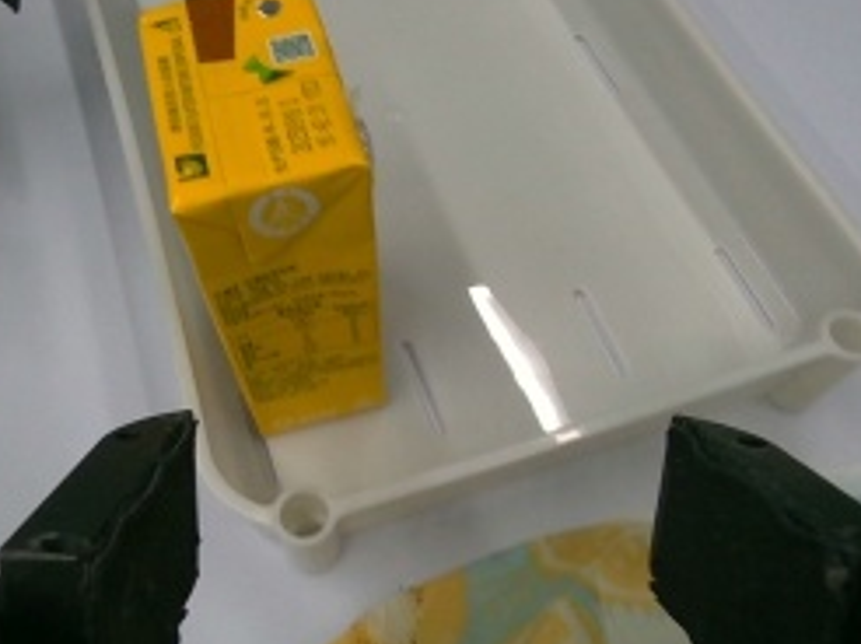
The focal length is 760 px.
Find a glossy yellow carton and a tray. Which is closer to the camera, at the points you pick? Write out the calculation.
Glossy yellow carton: at (257, 127), depth ≈ 15.5 cm
Tray: at (628, 267), depth ≈ 26.1 cm
Compare the depths: 15.5 < 26.1
Answer: glossy yellow carton
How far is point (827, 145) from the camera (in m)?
0.285
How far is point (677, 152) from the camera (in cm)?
27.9
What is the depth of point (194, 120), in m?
0.157
